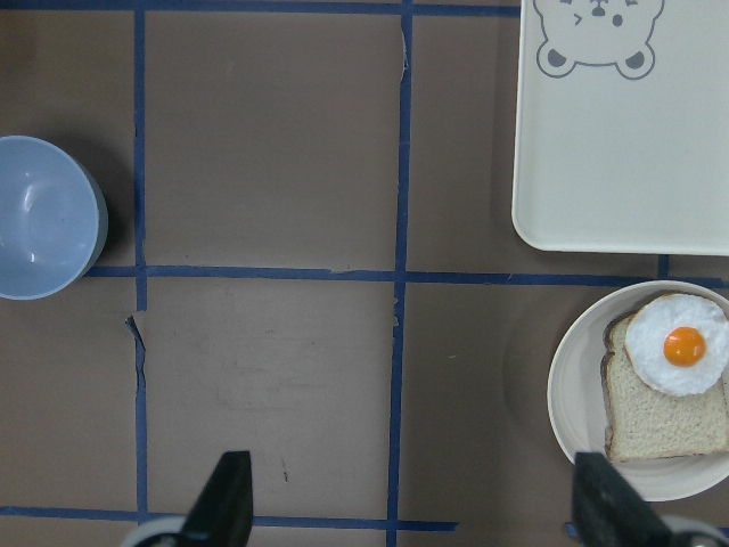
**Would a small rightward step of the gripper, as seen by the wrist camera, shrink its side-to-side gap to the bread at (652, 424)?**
yes

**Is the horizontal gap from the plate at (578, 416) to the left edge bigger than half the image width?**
yes

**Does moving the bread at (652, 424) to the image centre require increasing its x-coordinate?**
no

